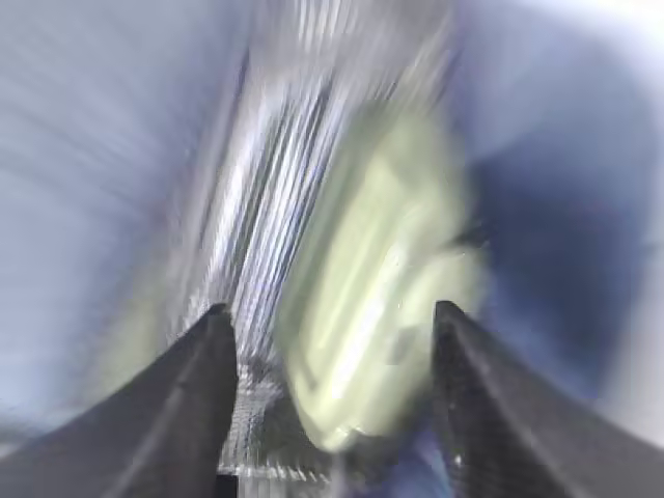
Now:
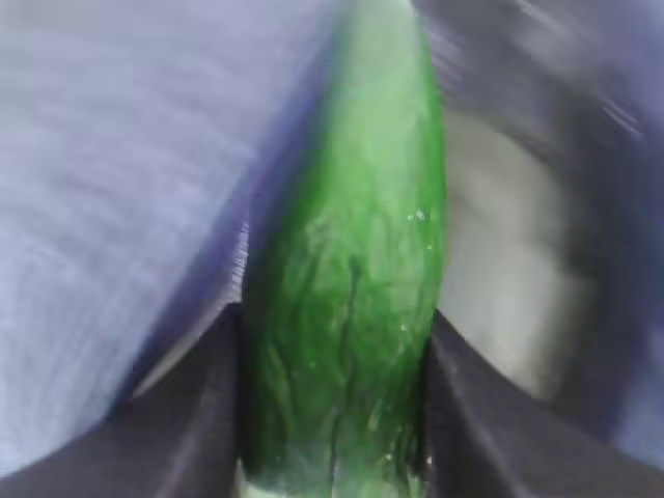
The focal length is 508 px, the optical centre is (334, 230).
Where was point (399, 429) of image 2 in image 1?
moved
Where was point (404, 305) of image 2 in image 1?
moved
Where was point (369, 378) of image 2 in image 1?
moved
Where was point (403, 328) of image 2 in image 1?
moved
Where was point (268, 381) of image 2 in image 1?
moved
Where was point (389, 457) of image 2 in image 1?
moved
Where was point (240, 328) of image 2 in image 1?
on the gripper
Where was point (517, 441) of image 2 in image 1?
on the gripper
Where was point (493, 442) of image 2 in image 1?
on the gripper
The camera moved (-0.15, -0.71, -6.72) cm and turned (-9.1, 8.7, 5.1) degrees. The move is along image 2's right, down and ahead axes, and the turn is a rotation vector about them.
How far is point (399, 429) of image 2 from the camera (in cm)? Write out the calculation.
Match in image 1: it moved, so can't triangulate
Depth ≈ 9.2 cm
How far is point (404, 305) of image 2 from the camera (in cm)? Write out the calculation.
Match in image 1: it moved, so can't triangulate
Depth ≈ 8.4 cm
